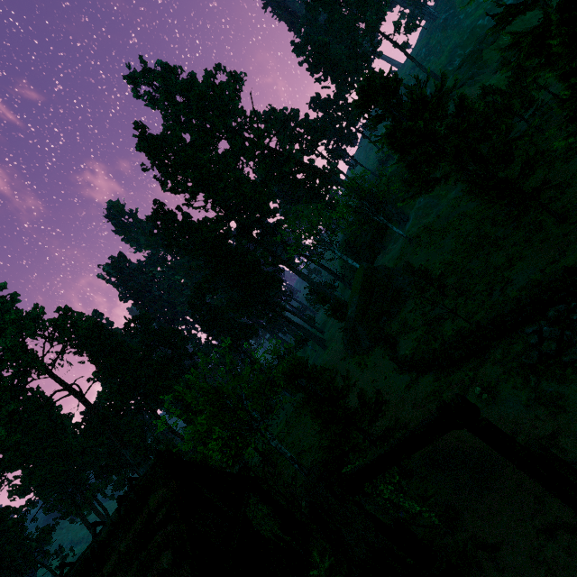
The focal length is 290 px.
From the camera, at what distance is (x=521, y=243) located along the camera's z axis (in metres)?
15.0

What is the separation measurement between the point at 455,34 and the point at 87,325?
92.1 metres

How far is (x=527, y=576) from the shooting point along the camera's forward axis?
582 cm

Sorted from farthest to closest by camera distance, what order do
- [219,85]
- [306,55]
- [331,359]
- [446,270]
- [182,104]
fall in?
1. [306,55]
2. [182,104]
3. [219,85]
4. [331,359]
5. [446,270]

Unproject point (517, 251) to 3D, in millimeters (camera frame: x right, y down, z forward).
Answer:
(11868, -1889, 14922)

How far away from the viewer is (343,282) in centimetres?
5169

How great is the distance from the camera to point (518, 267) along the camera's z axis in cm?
1378

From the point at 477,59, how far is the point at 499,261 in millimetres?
54073

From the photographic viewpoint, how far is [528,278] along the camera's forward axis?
12328 mm

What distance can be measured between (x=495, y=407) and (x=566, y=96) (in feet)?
29.7

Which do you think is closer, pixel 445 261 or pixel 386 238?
pixel 445 261

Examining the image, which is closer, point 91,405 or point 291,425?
point 291,425

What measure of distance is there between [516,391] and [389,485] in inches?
221

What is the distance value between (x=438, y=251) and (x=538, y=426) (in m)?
20.5

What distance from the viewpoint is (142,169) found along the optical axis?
46.1 m

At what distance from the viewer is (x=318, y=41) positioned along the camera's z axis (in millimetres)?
58312

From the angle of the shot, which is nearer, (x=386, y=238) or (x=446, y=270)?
(x=446, y=270)

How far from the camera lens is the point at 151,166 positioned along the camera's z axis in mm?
49000

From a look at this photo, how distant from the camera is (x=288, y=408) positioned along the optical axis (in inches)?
1609

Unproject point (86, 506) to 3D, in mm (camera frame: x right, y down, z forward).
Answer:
(-32316, 34763, 46062)

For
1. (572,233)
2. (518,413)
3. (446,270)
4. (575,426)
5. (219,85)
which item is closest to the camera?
(575,426)

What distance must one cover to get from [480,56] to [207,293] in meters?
61.4

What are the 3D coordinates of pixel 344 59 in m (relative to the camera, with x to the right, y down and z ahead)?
(11.13, -45.31, 56.97)
